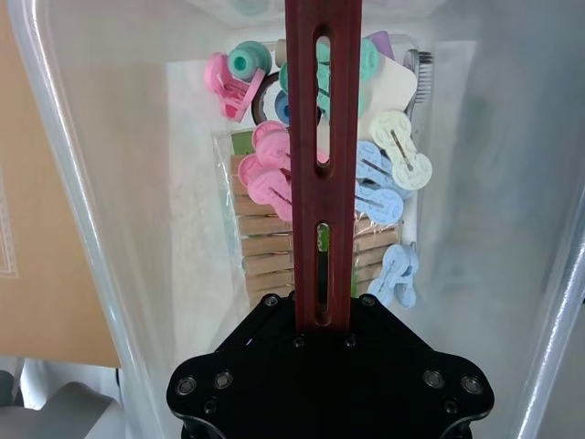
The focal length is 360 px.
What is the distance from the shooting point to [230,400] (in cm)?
10.5

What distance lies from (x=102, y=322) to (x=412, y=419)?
1.637 ft

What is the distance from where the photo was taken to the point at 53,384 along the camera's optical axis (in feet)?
1.989

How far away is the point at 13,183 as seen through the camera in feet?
1.451

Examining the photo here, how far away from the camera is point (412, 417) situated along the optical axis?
9.9 cm

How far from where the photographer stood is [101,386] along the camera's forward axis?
0.600m

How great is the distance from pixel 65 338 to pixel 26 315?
0.060 m

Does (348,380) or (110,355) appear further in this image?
(110,355)

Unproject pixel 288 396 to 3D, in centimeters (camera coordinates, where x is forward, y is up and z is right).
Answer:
(10.6, -5.2, -0.1)

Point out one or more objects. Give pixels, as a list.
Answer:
- reddish-brown handle (320, 137)

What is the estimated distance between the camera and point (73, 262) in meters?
0.467

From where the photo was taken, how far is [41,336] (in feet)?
1.651

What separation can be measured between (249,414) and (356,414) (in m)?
0.030

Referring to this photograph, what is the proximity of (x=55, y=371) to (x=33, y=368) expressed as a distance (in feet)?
0.122

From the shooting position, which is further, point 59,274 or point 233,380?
point 59,274

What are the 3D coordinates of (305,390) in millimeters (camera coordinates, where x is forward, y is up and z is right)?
(108, -51, 5)

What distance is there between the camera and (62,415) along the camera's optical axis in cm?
52.3
